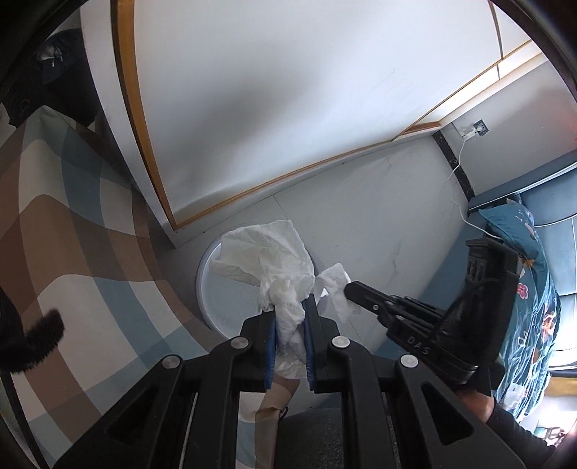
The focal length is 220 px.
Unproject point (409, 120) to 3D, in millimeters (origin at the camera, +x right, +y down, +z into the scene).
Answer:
(377, -390, 534)

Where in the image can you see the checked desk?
(72,231)

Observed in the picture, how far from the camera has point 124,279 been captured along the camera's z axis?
0.163m

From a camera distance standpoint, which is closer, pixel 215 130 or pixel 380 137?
pixel 215 130

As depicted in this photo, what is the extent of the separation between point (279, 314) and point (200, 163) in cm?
22.0

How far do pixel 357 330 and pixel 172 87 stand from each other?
675 millimetres

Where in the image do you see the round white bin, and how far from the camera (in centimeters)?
(205, 288), 30.3 centimeters

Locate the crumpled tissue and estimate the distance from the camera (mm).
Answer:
(273,260), 121 mm

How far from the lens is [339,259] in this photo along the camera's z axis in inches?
25.30

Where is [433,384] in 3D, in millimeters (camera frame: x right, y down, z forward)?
(46, 44, 49)

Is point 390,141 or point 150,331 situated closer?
point 150,331

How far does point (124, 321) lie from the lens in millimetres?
120

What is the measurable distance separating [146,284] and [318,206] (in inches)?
21.03

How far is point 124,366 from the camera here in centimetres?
8.9

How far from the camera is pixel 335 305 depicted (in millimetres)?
190

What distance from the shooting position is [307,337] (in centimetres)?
8.4

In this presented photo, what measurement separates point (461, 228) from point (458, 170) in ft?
1.477

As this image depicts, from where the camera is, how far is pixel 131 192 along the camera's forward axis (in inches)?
9.35

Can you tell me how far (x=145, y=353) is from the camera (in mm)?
120

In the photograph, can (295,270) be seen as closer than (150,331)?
Yes
